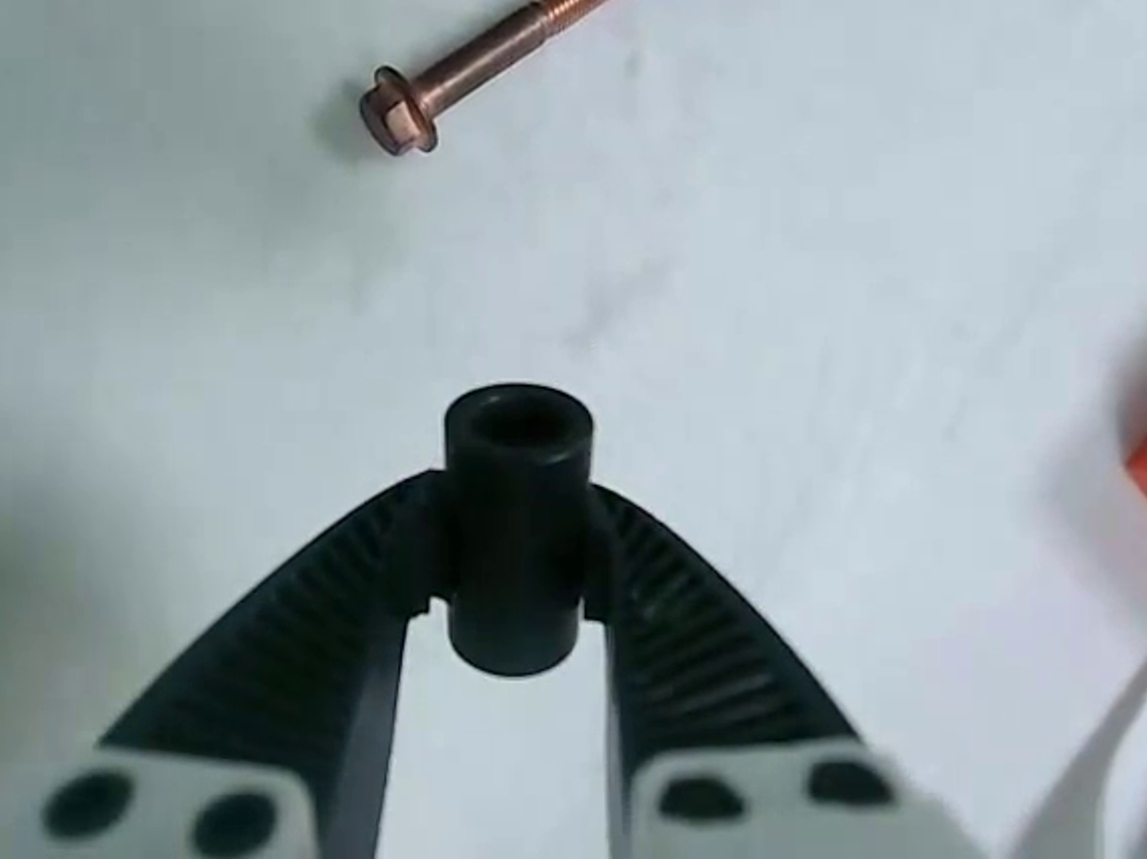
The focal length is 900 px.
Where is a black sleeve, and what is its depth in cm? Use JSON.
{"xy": [519, 501], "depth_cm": 12.2}
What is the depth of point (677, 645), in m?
0.098
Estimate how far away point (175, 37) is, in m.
0.196
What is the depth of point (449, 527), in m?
0.131
